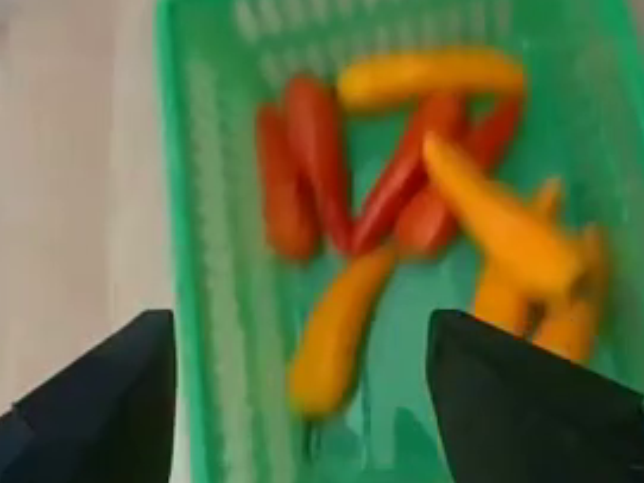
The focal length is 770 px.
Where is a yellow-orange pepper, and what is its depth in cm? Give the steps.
Pixel: (395, 77)
Edge pixels: (337, 87), (519, 66)
Apparent size = √((519 − 337)² + (87 − 66)²) = 183 px
Physical size ≈ 5.3 cm
Depth = focal length × physical size / apparent size = 770 × 5.3 / 183 = 22.3 cm
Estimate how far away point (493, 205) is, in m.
0.20
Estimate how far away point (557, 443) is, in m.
0.07
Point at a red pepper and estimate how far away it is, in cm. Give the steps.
Pixel: (314, 122)
Edge pixels: (305, 75), (336, 246)
Apparent size = √((336 − 305)² + (246 − 75)²) = 174 px
Physical size ≈ 5.4 cm
Depth = focal length × physical size / apparent size = 770 × 5.4 / 174 = 23.9 cm
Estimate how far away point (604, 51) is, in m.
0.18
